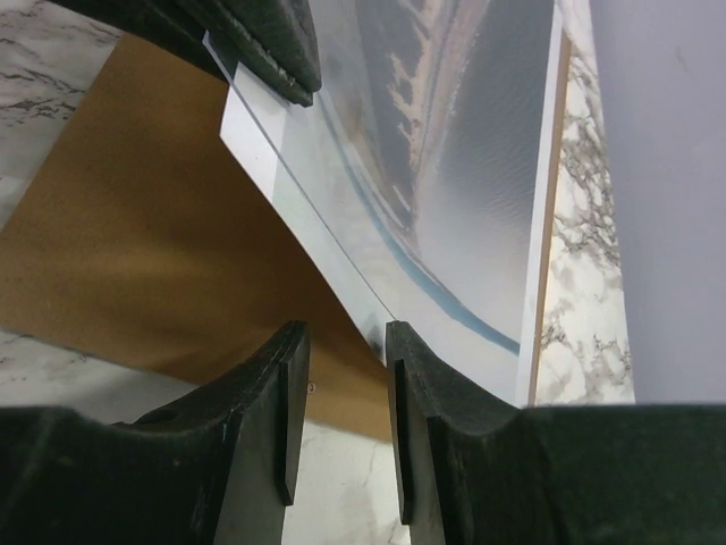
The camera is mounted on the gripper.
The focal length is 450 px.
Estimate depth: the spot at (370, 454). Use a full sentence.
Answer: The z-distance from the camera to the spot at (370, 454) is 0.210 m.
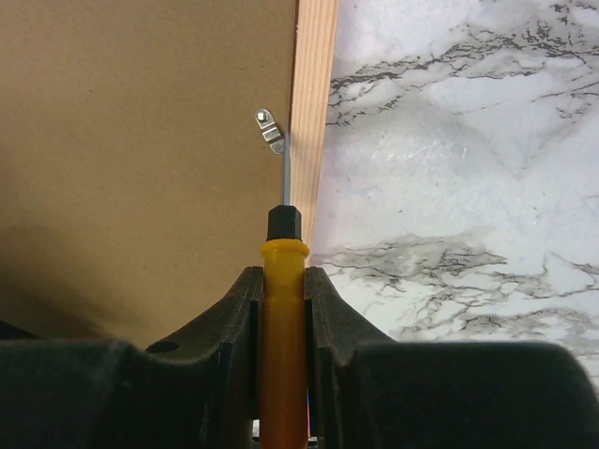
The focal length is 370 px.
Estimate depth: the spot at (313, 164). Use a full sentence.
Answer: The z-distance from the camera to the spot at (313, 164) is 0.182 m.
